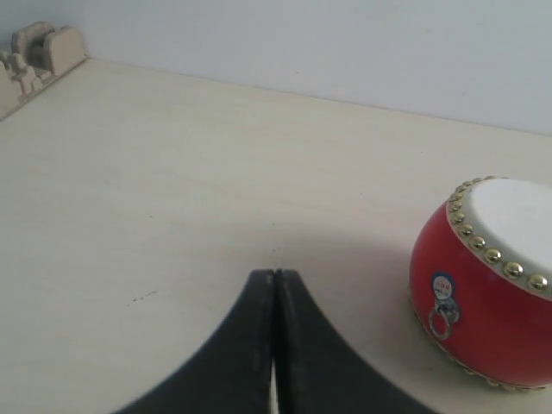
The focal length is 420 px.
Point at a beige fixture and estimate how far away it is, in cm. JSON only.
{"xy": [34, 56], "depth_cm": 59.7}
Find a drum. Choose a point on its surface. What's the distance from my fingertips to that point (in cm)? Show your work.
Where the fingertips would meet: at (280, 301), depth ≈ 12.0 cm
Drum: at (487, 297), depth ≈ 25.9 cm
Forward = object depth − fingertip depth = 25.9 − 12.0 = 13.9 cm
Right of the fingertips ≈ 12.7 cm
Down from the fingertips ≈ 3.5 cm
Distance = √(forward² + right² + down²) = √(13.9² + 12.7² + 3.5²) = 19.2 cm
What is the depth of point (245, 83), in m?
0.68
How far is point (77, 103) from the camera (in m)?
0.56
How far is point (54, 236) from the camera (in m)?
0.36
